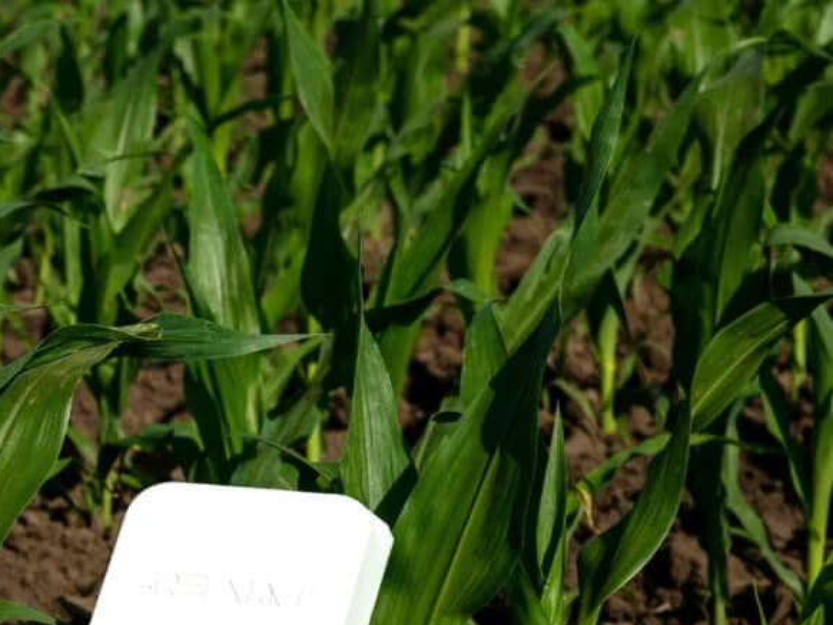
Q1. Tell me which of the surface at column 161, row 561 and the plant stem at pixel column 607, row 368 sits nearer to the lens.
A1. The surface at column 161, row 561, by the look of it.

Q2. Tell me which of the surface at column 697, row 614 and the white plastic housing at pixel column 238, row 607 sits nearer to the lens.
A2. The white plastic housing at pixel column 238, row 607, by the look of it.

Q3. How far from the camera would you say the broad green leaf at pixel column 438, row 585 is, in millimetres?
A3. About 1438mm.

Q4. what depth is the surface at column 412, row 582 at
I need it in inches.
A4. That's 56.7in.

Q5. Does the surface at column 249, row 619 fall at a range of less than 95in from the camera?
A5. yep

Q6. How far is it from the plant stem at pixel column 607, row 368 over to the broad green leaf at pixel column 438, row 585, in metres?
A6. Looks like 1.141m.

